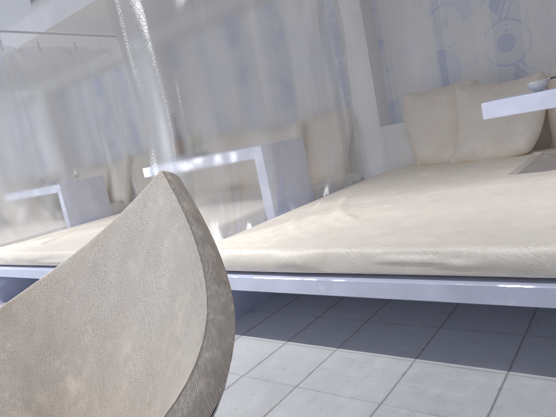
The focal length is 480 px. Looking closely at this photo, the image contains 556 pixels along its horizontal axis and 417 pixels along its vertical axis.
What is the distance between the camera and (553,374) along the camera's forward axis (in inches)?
51.9

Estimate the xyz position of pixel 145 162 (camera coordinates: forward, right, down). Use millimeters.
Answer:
(4624, -1270, -446)

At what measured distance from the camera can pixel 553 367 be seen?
1353 millimetres

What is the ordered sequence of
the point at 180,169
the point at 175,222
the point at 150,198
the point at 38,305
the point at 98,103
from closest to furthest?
the point at 175,222, the point at 150,198, the point at 38,305, the point at 180,169, the point at 98,103

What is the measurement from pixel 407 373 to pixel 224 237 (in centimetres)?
105

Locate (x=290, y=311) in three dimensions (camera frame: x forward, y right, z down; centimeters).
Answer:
(218, 6, 47)

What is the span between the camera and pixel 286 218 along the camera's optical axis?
7.37ft

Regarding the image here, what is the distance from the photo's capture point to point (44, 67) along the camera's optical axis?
3.89 m

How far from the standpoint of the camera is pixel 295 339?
1.88 m

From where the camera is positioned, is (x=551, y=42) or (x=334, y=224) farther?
(x=551, y=42)

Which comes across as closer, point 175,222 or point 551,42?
point 175,222

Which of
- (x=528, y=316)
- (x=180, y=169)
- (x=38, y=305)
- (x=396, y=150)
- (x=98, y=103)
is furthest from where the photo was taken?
(x=98, y=103)

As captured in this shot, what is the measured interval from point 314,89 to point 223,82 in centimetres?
85

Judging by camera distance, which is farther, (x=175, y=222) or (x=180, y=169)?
(x=180, y=169)

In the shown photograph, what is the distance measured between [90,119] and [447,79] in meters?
2.94

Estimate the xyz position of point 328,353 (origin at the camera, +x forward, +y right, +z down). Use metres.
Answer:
(1.71, 0.18, 0.51)

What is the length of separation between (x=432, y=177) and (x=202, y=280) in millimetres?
2101

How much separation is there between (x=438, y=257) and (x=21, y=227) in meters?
3.40

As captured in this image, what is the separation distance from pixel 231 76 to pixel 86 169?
2263 millimetres

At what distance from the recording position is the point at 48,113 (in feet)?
12.8

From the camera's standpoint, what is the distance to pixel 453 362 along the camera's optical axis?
1481 millimetres

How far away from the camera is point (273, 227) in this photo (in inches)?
82.2

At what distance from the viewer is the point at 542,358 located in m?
1.41
